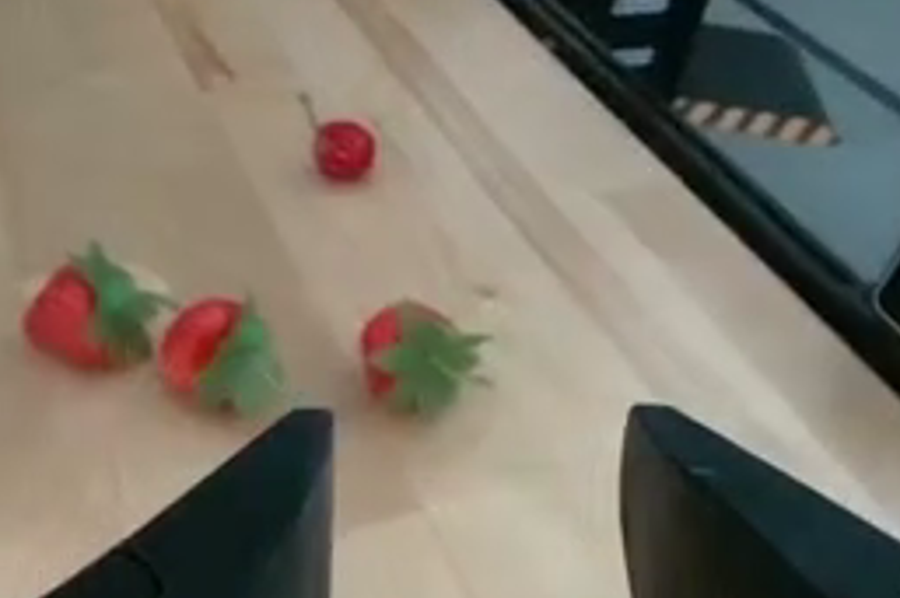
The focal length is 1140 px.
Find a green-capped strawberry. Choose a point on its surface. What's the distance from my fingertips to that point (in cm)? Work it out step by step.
Where the fingertips would meet: at (462, 454), depth: about 11.0 cm
Green-capped strawberry: at (421, 351), depth: about 34.5 cm
Ahead = object depth - fingertip depth = 34.5 - 11.0 = 23.5 cm
Right of the fingertips: about 0.9 cm
Down from the fingertips: about 1.0 cm
Distance = sqrt(ahead^2 + right^2 + down^2) = sqrt(23.5^2 + 0.9^2 + 1.0^2) = 23.5 cm
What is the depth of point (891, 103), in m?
2.353
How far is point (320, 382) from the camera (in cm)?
36.7
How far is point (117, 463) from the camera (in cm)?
32.9
